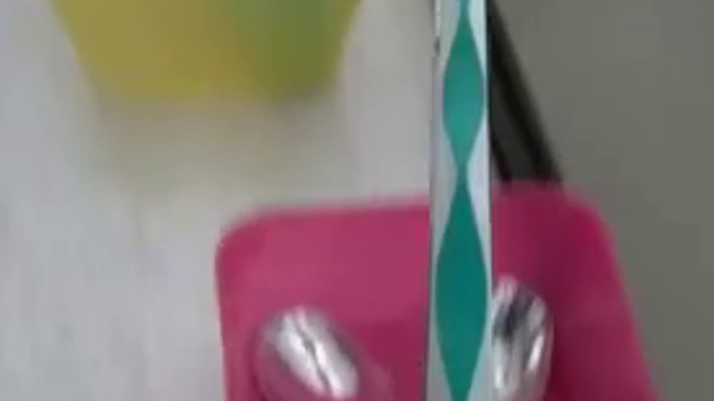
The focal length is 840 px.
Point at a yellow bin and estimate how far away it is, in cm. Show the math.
Location: (187, 32)
Endpoints: (53, 1), (358, 1)
Apparent span = 358 − 53 = 305 px
True span ≈ 11.5 cm
Distance = focal length × true span ÷ apparent span = 840 × 11.5 ÷ 305 = 31.7 cm
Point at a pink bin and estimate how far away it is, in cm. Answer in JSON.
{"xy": [335, 260], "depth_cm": 28.1}
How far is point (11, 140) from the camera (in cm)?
35.2
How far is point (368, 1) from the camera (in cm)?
40.3
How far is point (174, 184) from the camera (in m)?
0.348
